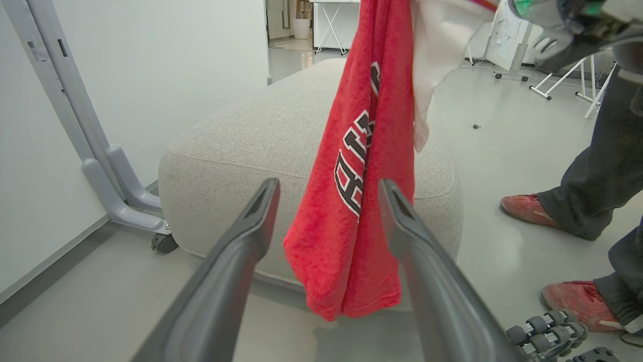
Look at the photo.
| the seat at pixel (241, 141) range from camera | 0.426 metres |
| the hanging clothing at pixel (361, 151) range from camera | 0.174 metres |
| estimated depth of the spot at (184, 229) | 0.471 metres |
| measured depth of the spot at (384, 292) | 0.248 metres |
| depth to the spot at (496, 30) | 2.762 metres |
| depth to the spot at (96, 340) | 0.450 metres |
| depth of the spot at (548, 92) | 2.062 metres |
